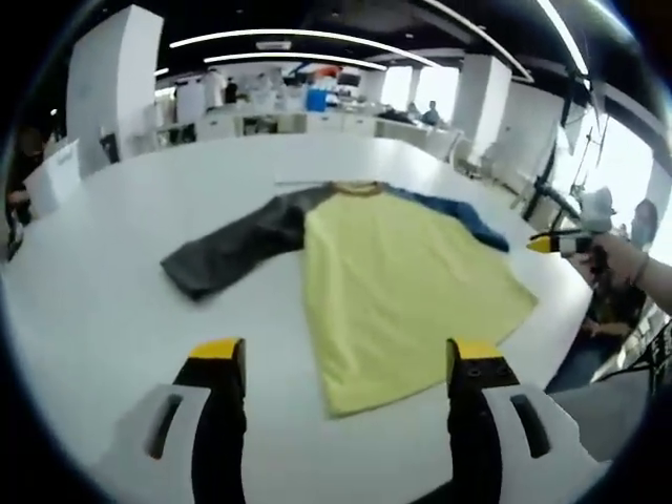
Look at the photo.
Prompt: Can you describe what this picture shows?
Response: A wide-angle view of an open gripper over a white table with a yellow shirt with dark grey and blue sleeves laid out on it, in a bright office-like room with people in the background and someone's hand with a yellow-tipped device at the right.

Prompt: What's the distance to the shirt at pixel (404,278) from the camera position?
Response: ~291 millimeters

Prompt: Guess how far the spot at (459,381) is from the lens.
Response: ~73 millimeters

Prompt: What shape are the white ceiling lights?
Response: They are long, thin strips that look curved through the wide-angle lens.

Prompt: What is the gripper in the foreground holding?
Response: Nothing; it's open and empty.

